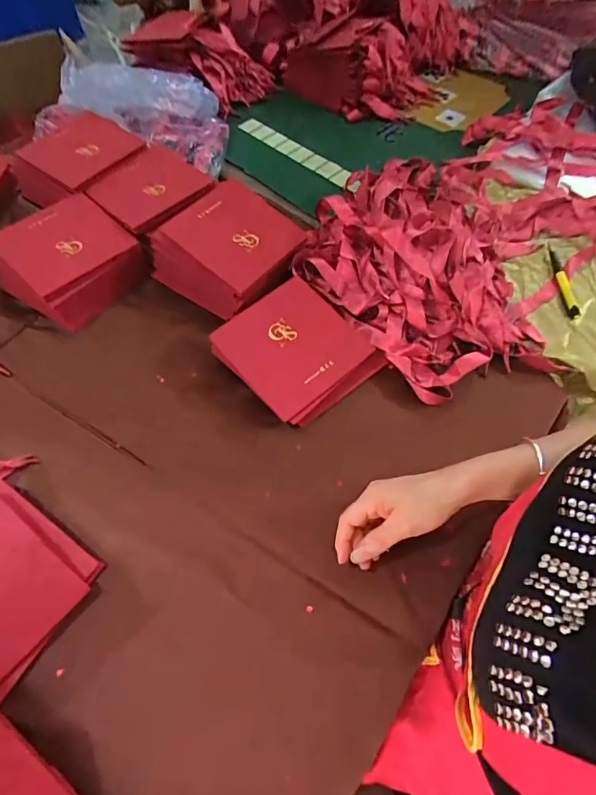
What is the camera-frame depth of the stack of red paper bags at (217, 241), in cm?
59.0
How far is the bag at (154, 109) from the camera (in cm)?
71.4
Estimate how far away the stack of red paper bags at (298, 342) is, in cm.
52.0
